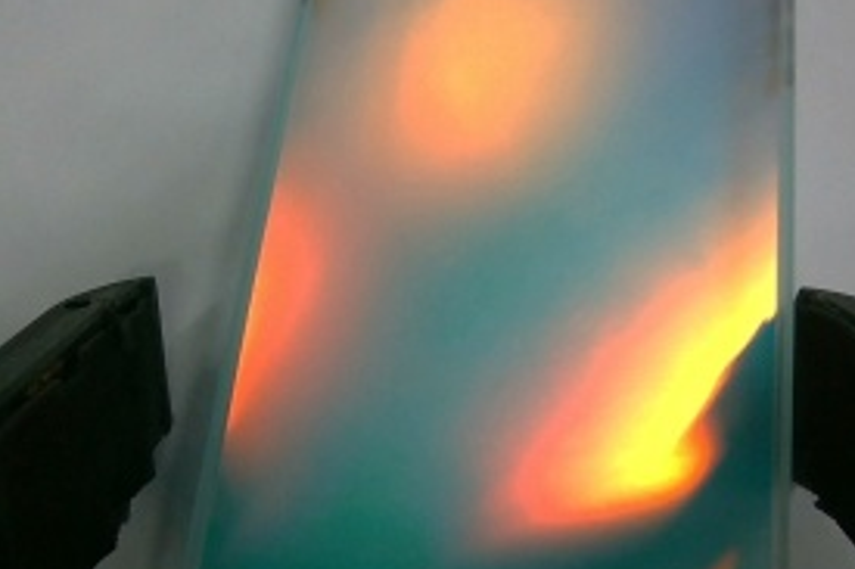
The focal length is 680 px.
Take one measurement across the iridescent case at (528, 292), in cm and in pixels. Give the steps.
True span ≈ 7.7 cm
Edges: (250, 292), (778, 292)
Apparent span = 778 − 250 = 528 px
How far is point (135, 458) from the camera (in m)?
0.078
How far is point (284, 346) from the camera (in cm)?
9.6
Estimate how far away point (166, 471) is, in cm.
8.6
